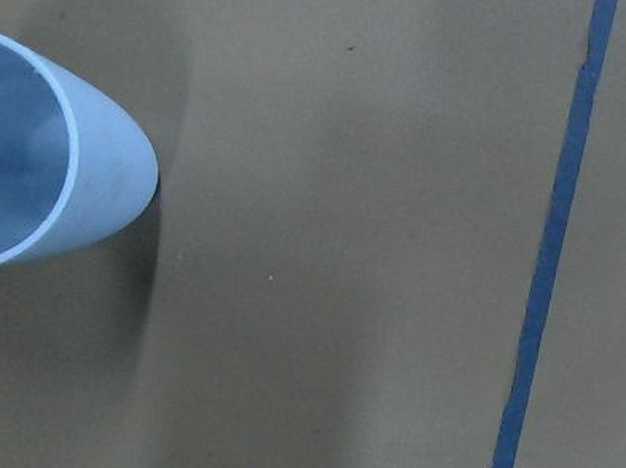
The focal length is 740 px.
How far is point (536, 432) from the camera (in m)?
0.336
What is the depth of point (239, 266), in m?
0.337
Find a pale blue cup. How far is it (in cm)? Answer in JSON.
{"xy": [31, 167], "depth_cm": 31.5}
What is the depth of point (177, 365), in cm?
33.8
